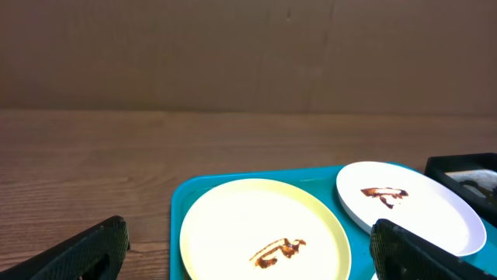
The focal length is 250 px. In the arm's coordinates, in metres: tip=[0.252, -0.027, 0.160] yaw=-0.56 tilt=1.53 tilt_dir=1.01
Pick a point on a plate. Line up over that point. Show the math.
Plate: at (252, 212)
Spot straight below the gripper: below the picture
Gap right in the picture: about 0.022 m
Gap up in the picture: about 0.174 m
Picture right, in the arm's axes = (cos(yaw), sin(yaw)) = (cos(-0.56), sin(-0.56)) = (0.847, -0.531)
Picture up, in the arm's axes = (-sin(yaw), cos(yaw)) = (0.531, 0.847)
Move = gap right * picture right + gap up * picture up = 0.022 * (0.847, -0.531) + 0.174 * (0.531, 0.847) = (0.111, 0.136) m
New position = tip + move = (0.252, -0.027) + (0.111, 0.136) = (0.363, 0.109) m
Length of the move = sqrt(0.111^2 + 0.136^2) = 0.176 m
Already lined up (within 0.02 m)? 0.176 >= 0.02, so no
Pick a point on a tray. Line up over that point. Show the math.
Tray: at (314, 180)
Spot straight below the gripper: below the picture
Gap right in the picture: about 0.123 m
Gap up in the picture: about 0.259 m
Picture right, in the arm's axes = (cos(yaw), sin(yaw)) = (cos(-0.56), sin(-0.56)) = (0.847, -0.531)
Picture up, in the arm's axes = (-sin(yaw), cos(yaw)) = (0.531, 0.847)
Move = gap right * picture right + gap up * picture up = 0.123 * (0.847, -0.531) + 0.259 * (0.531, 0.847) = (0.242, 0.154) m
New position = tip + move = (0.252, -0.027) + (0.242, 0.154) = (0.494, 0.127) m
Length of the move = sqrt(0.242^2 + 0.154^2) = 0.287 m
Already lined up (within 0.02 m)? 0.287 >= 0.02, so no
